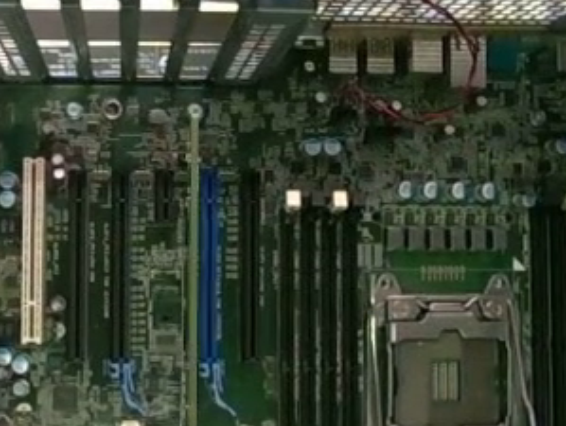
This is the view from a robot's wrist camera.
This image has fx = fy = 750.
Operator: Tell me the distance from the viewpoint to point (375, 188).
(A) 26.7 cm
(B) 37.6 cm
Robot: B
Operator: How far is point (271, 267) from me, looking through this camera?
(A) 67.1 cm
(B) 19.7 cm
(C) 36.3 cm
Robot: C
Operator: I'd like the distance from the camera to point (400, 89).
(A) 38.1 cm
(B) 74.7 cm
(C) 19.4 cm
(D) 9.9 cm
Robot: A
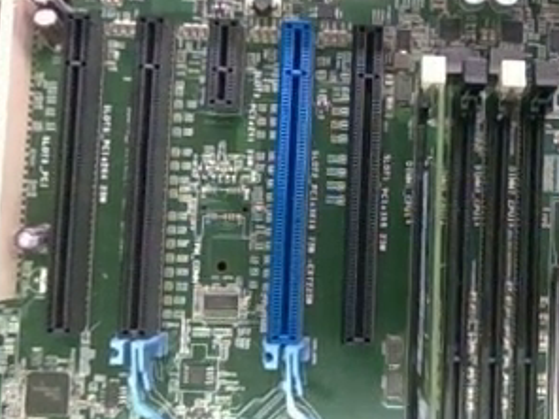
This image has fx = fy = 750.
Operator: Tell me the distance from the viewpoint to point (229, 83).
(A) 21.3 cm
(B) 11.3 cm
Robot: A
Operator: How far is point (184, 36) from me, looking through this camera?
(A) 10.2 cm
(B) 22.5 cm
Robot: B
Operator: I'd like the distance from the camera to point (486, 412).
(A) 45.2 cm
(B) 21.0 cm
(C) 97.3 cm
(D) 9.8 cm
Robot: B
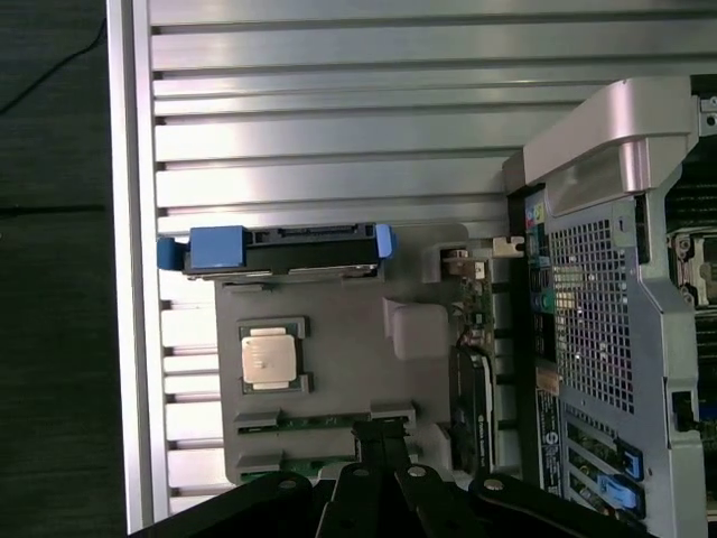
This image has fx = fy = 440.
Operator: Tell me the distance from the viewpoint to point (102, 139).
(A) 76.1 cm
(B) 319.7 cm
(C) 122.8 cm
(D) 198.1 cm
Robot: C
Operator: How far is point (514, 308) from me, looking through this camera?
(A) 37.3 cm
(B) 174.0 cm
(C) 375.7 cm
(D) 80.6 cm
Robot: A
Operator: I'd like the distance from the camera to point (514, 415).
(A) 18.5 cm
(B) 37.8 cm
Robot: B
